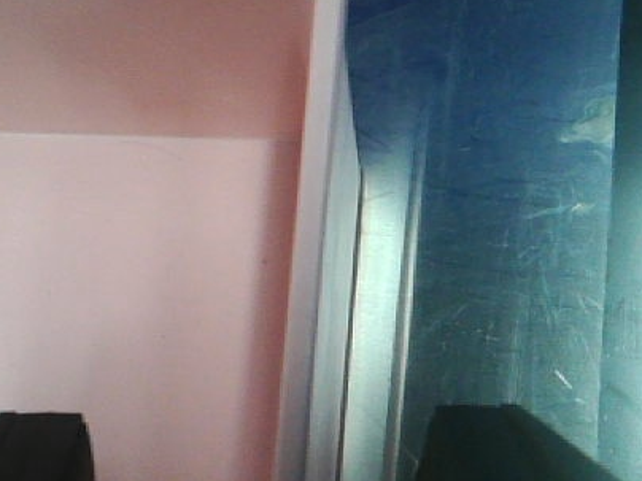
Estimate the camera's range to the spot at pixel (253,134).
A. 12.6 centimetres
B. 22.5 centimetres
B.
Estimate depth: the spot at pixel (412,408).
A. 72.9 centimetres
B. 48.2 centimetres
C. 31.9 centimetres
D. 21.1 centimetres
D.
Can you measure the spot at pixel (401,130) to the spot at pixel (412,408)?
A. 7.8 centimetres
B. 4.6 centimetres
A.
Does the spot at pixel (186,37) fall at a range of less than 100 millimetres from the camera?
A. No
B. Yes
A.
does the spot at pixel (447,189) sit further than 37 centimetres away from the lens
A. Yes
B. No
B.
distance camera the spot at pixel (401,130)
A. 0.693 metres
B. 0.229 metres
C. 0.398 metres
B.
